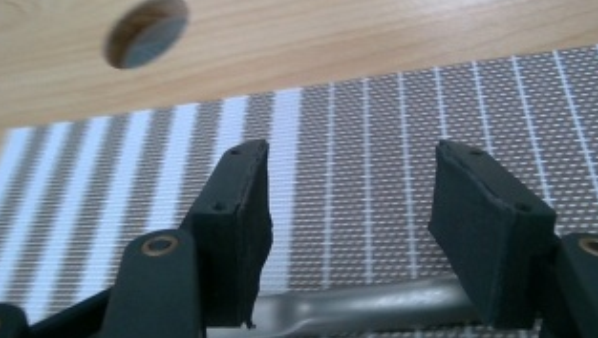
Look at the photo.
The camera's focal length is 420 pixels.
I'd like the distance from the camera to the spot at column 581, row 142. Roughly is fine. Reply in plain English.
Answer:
The distance between the lens and the spot at column 581, row 142 is 117 millimetres.
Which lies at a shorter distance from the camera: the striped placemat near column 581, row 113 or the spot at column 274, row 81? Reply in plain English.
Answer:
The nearer to the camera, of the striped placemat near column 581, row 113 and the spot at column 274, row 81, is the striped placemat near column 581, row 113.
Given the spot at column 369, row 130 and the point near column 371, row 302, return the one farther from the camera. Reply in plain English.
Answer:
Of the two, the spot at column 369, row 130 and the point near column 371, row 302, the farther is the spot at column 369, row 130.
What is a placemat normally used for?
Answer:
Protecting a table during meals
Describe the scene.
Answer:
A striped, woven mat lies on a light wooden surface with a round hole in it. A shiny grey metal object rests on the mat, with two black gripper fingers in front of it.
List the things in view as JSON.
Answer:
["wooden surface", "striped woven mat", "shiny grey metal object", "black gripper fingers"]
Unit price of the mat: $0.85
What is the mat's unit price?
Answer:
The mat's unit price is $0.85.
